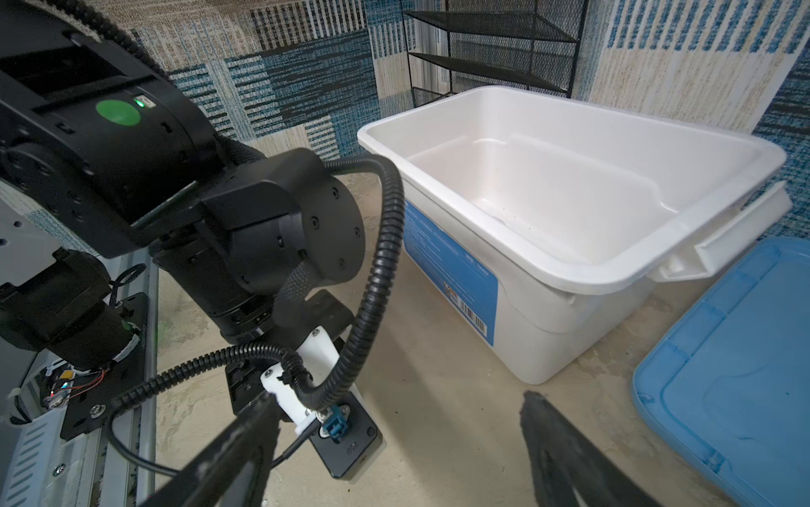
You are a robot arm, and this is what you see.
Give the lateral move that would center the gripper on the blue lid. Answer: Right: 29.0 cm.
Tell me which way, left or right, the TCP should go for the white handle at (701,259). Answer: Right.
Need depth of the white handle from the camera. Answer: Approximately 15.4 cm.
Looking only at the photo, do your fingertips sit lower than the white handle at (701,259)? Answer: Yes.
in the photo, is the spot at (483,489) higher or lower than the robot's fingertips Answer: Lower.
